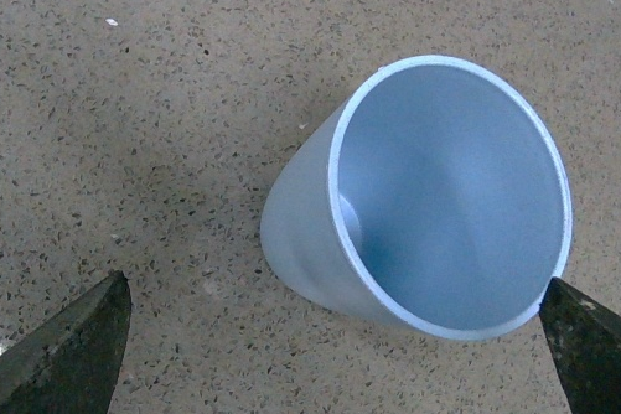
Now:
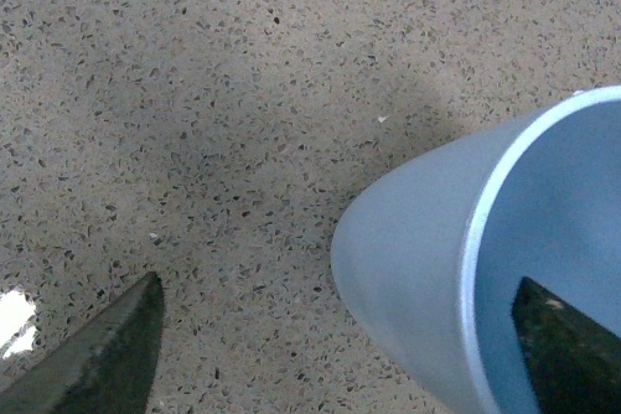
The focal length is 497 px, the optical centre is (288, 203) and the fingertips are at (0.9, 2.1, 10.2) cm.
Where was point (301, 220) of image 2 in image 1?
[240, 214]
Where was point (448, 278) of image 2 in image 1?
[329, 230]
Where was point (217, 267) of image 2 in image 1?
[170, 258]
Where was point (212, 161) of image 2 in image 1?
[160, 171]
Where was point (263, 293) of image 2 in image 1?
[212, 277]
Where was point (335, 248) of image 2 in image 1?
[262, 233]
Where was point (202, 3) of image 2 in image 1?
[142, 42]
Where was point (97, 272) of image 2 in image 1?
[68, 269]
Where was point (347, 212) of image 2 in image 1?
[266, 201]
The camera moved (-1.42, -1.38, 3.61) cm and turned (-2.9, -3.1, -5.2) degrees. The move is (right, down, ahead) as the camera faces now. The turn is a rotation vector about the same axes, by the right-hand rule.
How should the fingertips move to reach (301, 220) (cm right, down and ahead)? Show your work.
Match in image 1: (240, 214)
Lens distortion: small
With the camera's turn undone = (240, 214) rotated by (2.9, 3.1, 5.2) degrees = (267, 186)
Parallax in x = 267 - 301 = -34 px
Pixels from centre = 267 - 288 = -21 px
Depth = (focal length × move right - pixels from centre × move ahead) / parallax = (497 × (-1.42) - (-21) × 3.61) / (-34) = (-705.74 - (-75.81)) / (-34) = -629.93 / (-34) = 18.5 cm
Right of the camera = (x - centre x) × depth / focal length = (301 - 288) × 18.5 / 497 = 0.5 cm
Down from the camera = (y - centre y) × depth / focal length = (220 - 203) × 18.5 / 497 = 0.6 cm
From the fingertips = (right, down, depth) - fingertips = (0.5, 0.6, 18.5) - (0.9, 2.1, 10.2) = (-0.4, -1.5, 8.3) cm
Is that point where the fingertips would close? no
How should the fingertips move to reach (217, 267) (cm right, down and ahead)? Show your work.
Match in image 1: (170, 258)
Lens distortion: small
With the camera's turn undone = (170, 258) rotated by (2.9, 3.1, 5.2) degrees = (195, 223)
Parallax in y = 223 - 267 = -44 px
Pixels from centre = 223 - 203 = 20 px
Depth = (focal length × move down - pixels from centre × move ahead) / parallax = (497 × (-1.38) - 20 × 3.61) / (-44) = (-685.86 - 72.2) / (-44) = -758.06 / (-44) = 17.2 cm
Right of the camera = (x - centre x) × depth / focal length = (217 - 288) × 17.2 / 497 = -2.5 cm
Down from the camera = (y - centre y) × depth / focal length = (267 - 203) × 17.2 / 497 = 2.2 cm
From the fingertips = (right, down, depth) - fingertips = (-2.5, 2.2, 17.2) - (0.9, 2.1, 10.2) = (-3.4, 0.1, 7.0) cm
Is that point where the fingertips would close? no
